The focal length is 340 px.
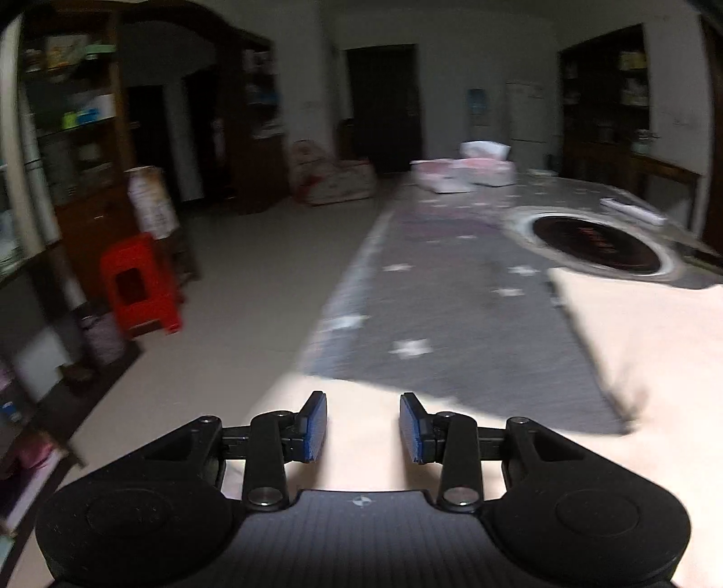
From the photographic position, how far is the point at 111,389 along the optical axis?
1216mm

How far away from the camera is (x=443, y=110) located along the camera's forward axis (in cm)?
395.0

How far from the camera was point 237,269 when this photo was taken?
2171mm

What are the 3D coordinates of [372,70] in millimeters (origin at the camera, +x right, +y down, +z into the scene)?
(130, -3455, 3771)

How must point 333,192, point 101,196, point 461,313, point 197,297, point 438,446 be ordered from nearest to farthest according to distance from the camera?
1. point 438,446
2. point 461,313
3. point 101,196
4. point 197,297
5. point 333,192

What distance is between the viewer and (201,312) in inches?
68.19

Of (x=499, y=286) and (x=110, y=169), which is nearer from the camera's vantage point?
(x=499, y=286)

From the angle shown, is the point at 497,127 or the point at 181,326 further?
the point at 497,127

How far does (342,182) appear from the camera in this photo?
326.5cm

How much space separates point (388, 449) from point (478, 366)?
0.095 meters

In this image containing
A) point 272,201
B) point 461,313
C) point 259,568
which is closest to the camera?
point 259,568

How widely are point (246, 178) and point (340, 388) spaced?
3.766 metres

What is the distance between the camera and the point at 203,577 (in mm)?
36

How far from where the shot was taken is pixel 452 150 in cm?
421.4

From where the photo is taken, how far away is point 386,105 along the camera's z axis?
4.041m

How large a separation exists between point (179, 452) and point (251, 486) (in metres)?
0.025

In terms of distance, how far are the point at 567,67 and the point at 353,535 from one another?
5274 millimetres

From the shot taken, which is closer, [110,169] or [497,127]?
[110,169]

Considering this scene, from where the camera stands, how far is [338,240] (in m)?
2.397

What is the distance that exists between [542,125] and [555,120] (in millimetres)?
467

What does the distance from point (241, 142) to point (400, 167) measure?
230.9 centimetres

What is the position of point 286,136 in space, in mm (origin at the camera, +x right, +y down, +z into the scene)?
(-965, -2266, 3694)

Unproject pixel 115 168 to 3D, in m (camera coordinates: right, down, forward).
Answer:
(-1.553, -0.933, 1.514)
